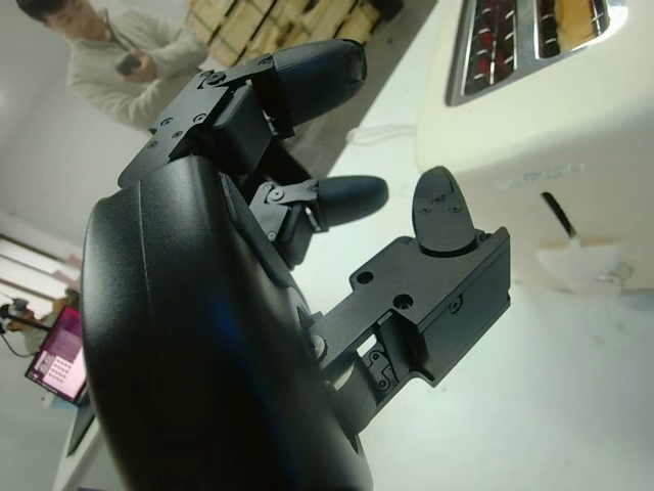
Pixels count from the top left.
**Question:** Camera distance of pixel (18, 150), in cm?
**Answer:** 226.0 centimetres

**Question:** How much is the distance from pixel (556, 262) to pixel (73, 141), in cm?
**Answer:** 302.0 centimetres

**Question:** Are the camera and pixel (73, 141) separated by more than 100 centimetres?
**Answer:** Yes

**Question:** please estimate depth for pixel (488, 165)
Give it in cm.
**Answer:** 14.5 centimetres

